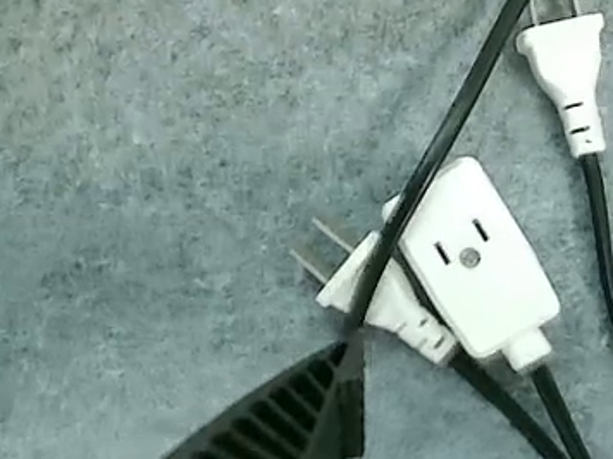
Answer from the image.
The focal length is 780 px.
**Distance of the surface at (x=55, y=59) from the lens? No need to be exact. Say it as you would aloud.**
twenty-five centimetres

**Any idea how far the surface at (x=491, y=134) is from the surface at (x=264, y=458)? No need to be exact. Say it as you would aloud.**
fifteen centimetres

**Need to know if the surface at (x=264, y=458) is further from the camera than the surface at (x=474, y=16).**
no

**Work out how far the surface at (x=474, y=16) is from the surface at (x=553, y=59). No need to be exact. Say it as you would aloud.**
three centimetres

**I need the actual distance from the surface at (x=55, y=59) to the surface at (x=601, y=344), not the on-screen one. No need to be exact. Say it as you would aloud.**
eighteen centimetres

